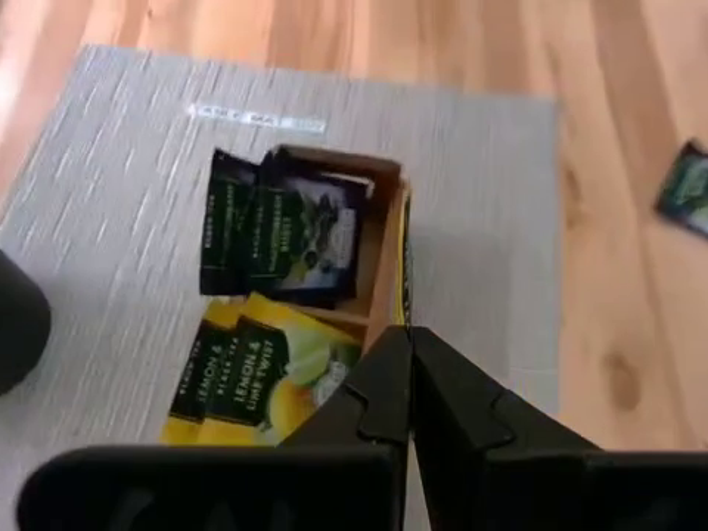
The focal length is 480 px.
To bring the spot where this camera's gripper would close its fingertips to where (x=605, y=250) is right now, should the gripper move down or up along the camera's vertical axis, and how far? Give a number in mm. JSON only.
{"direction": "up", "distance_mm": 30}

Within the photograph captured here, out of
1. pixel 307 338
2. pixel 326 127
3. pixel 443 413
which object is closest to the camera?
pixel 443 413

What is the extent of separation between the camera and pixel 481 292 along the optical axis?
291mm

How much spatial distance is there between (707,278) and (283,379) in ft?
0.874

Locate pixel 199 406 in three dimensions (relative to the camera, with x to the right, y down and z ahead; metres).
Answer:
(-0.066, 0.060, 0.206)

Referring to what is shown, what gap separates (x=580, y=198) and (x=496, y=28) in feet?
0.532

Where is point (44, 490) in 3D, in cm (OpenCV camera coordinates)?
(-2.2, 1.6, 3.5)

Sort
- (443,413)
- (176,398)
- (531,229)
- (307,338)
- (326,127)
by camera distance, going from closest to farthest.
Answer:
(443,413) → (176,398) → (307,338) → (531,229) → (326,127)

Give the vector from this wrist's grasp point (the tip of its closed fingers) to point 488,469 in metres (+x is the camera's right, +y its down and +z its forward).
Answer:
(0.002, 0.004, -0.053)

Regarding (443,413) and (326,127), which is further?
(326,127)

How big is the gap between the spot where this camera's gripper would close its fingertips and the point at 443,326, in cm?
18.0

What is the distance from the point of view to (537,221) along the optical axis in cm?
30.8

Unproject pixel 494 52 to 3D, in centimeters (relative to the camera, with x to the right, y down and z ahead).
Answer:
(11.0, -16.6, 36.8)

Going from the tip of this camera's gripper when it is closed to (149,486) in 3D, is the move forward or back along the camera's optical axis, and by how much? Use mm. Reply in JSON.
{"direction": "back", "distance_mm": 75}

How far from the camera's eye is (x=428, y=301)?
0.954ft

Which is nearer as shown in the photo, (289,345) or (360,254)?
(289,345)

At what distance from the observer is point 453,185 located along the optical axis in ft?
1.056

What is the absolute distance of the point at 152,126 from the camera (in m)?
0.352

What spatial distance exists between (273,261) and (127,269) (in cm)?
12.6

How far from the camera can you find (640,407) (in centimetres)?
26.0

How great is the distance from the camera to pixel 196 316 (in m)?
0.293

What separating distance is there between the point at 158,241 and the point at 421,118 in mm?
200

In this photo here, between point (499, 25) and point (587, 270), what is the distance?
216 mm

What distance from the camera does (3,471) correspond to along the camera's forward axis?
10.35 inches

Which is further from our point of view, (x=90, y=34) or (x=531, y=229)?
(x=90, y=34)

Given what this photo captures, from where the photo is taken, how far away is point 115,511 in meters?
0.035

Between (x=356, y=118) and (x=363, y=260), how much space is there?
0.127 meters
